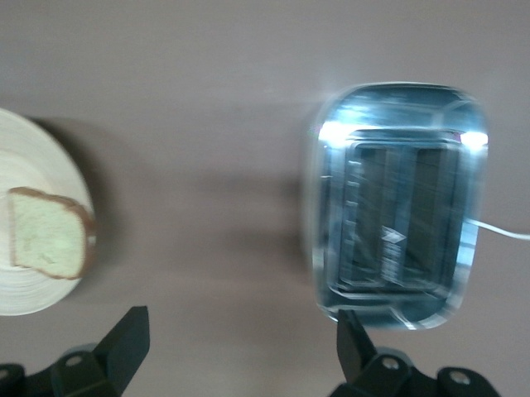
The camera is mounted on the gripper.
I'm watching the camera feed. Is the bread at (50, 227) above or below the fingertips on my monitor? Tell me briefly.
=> The bread at (50, 227) appears above the fingertips in the photo.
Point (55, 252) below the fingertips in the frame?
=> No.
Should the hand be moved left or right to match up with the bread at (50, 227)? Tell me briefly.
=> My answer: left.
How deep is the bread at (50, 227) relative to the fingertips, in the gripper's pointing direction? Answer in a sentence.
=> I'd say 299 millimetres.
